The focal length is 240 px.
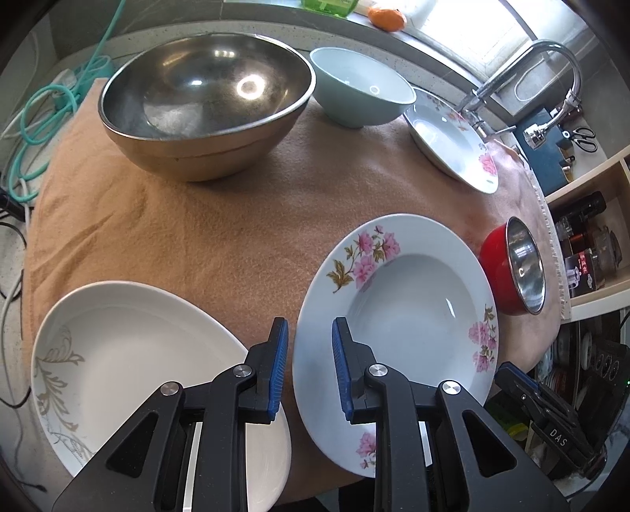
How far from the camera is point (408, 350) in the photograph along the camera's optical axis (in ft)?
0.54

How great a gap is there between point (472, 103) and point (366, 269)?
0.40 metres

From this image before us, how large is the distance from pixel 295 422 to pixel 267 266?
0.11 metres

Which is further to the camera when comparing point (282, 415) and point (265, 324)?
point (265, 324)

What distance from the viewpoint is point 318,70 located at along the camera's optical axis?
0.15 meters

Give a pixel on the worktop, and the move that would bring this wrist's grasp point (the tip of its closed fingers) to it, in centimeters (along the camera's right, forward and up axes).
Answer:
(221,232), offset (-5.9, 2.3, 5.4)

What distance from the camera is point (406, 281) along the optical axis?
0.17 metres

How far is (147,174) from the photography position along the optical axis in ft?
0.48

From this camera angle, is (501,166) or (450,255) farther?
(501,166)

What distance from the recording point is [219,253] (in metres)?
0.15

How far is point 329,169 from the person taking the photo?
19.1 cm

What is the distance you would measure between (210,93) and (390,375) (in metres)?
0.21

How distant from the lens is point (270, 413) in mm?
64

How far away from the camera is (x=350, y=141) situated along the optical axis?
8.27 inches

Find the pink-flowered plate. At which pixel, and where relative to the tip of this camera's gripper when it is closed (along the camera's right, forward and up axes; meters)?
(398, 311), offset (0.065, 0.038, -0.002)

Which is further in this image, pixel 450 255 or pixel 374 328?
pixel 450 255

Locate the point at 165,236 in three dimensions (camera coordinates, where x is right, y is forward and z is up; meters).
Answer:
(-0.097, 0.141, 0.017)

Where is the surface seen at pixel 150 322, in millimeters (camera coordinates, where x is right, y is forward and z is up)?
(-91, 113, -35)

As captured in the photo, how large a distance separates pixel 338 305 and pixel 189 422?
0.10 metres
